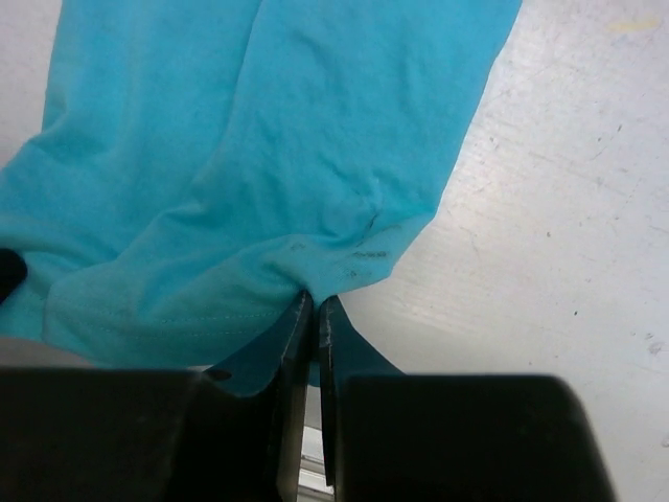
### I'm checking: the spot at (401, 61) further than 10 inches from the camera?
no

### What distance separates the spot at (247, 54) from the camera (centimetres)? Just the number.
17.0

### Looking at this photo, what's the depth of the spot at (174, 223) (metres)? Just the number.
0.178

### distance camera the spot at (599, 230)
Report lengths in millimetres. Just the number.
198

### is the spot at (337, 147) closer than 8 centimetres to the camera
no

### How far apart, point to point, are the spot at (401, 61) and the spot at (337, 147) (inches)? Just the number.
1.8

